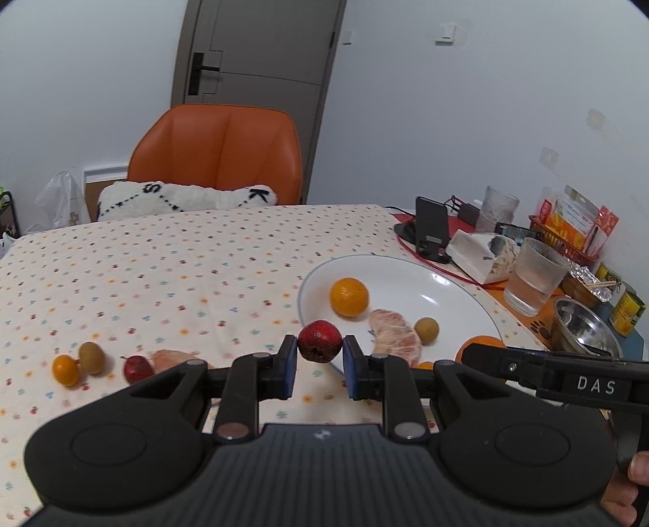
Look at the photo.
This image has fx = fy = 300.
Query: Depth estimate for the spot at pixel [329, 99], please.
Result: approximately 156.2cm
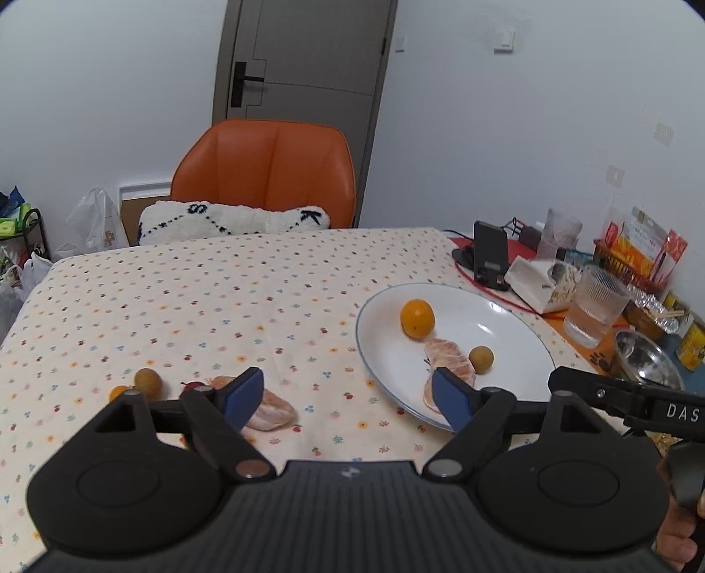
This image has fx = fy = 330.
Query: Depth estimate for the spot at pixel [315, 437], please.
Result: approximately 23.1cm
